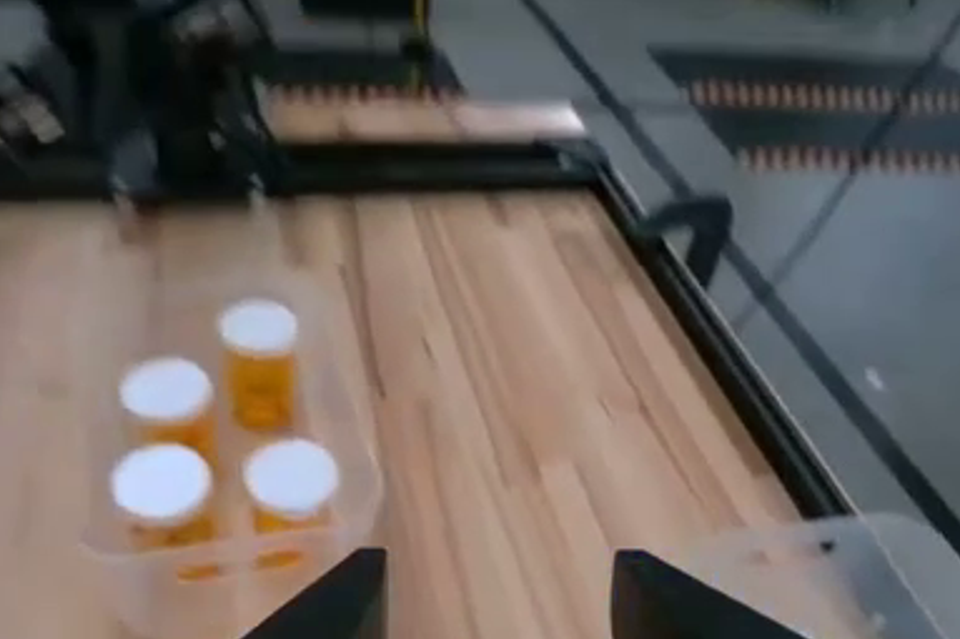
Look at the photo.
Input: Sorting detections by x ascending, would the small white-capped medicine bottle located at (256, 324) come after or before an object sitting exactly at the image centre?
1) before
2) after
Output: 1
Input: If you slide a sheet of paper down over the printed photo from its top edge, which of the small white-capped medicine bottle located at (256, 324) or the white cap located at (292, 469) gets hidden first?
1) the small white-capped medicine bottle
2) the white cap
Output: 1
